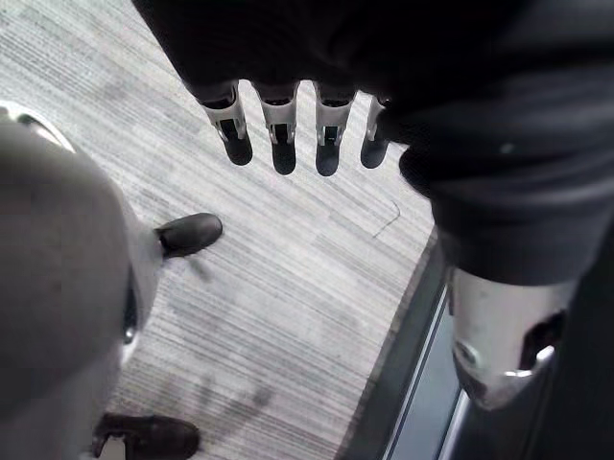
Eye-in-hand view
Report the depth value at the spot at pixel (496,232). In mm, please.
67 millimetres

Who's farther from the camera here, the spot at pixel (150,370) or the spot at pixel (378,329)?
The spot at pixel (378,329)

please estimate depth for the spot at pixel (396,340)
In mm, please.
654 millimetres

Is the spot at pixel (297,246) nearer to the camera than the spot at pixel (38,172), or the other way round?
The spot at pixel (38,172)

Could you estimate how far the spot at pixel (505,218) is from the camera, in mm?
64 millimetres

